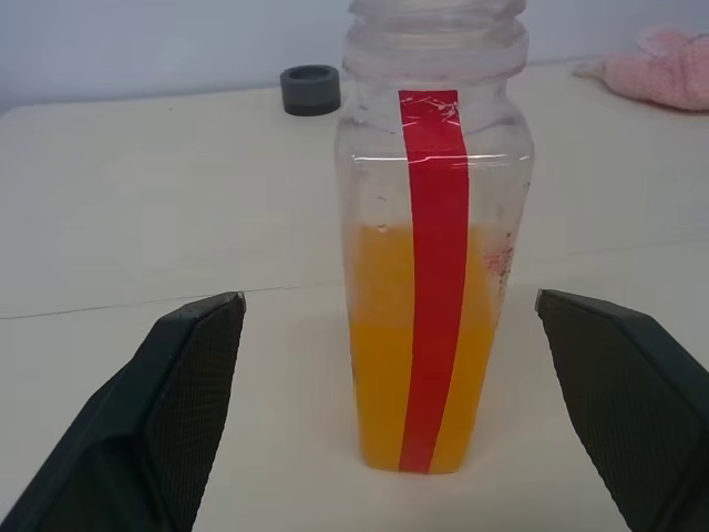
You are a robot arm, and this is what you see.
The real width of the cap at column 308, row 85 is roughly 2.4 inches.
